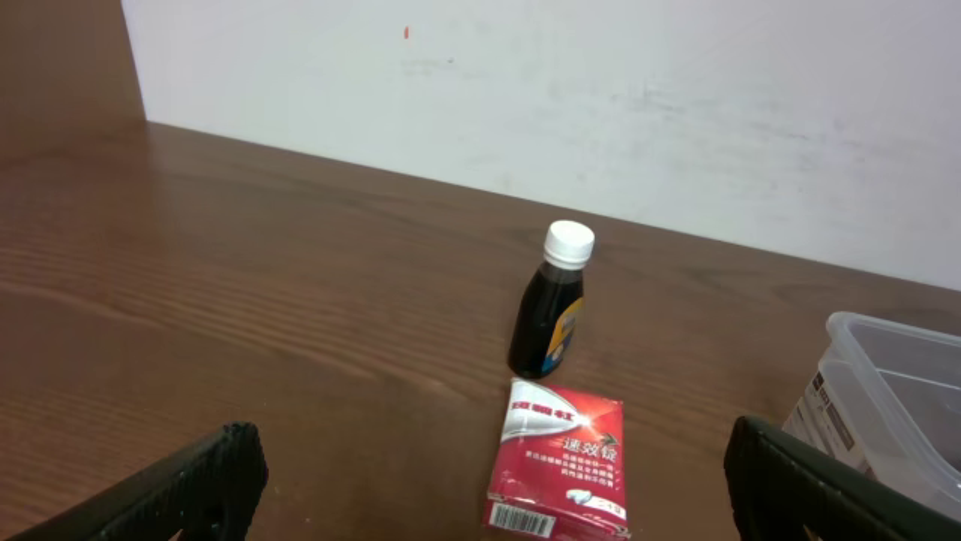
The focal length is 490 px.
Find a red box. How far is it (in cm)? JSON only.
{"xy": [556, 493], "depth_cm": 23.6}
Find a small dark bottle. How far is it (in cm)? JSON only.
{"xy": [551, 301], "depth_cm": 32.0}
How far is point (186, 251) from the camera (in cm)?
41.9
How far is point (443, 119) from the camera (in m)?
0.572
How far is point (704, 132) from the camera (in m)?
0.529
